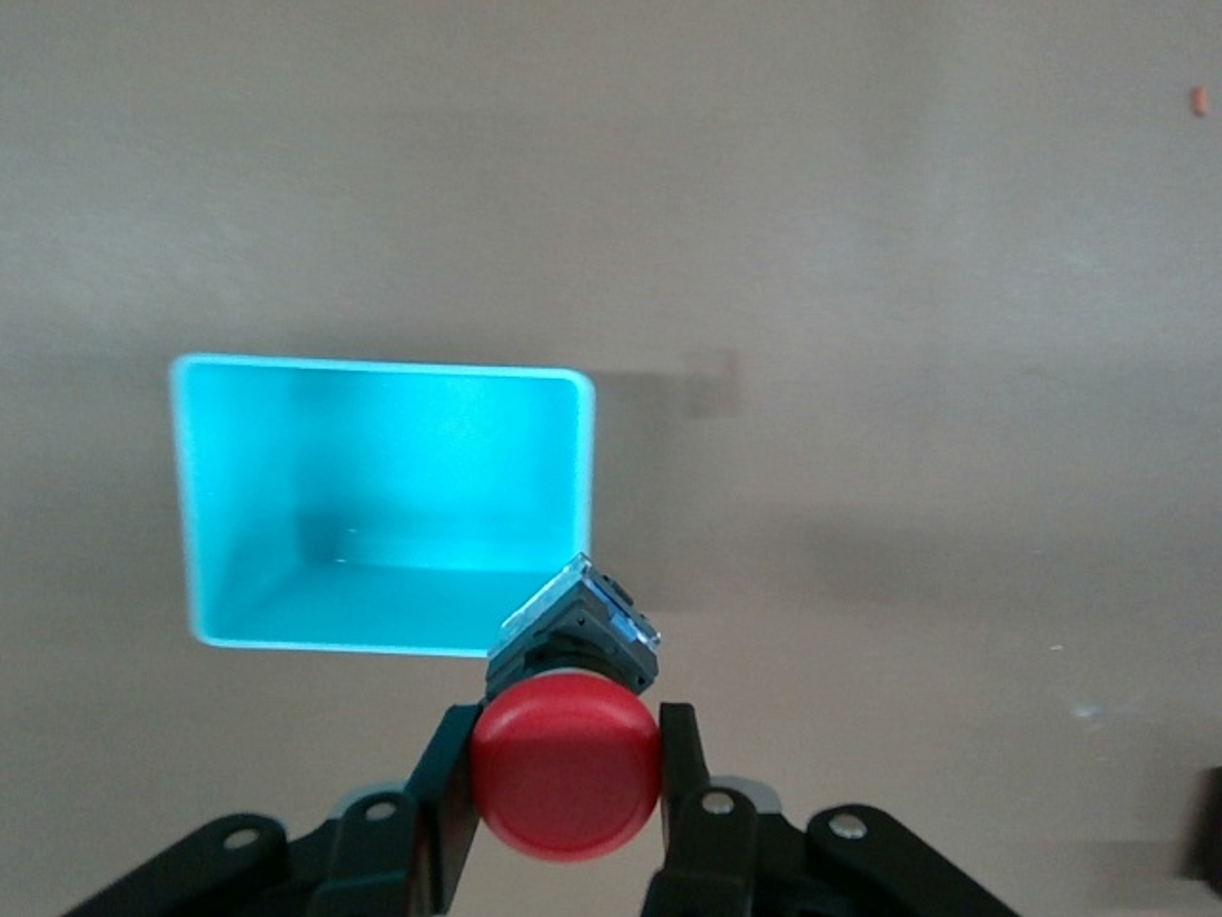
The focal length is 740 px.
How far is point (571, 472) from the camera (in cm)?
34.3
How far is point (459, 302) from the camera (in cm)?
32.3
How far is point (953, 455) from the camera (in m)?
0.340
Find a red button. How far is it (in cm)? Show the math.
Position in the image: (566, 749)
Edges: (565, 673), (565, 860)
Span in the image = 860 - 673 = 187 px
Real span ≈ 3.8 cm
Distance from the camera = focal length × real span / span in the image = 740 × 3.8 / 187 = 15.0 cm
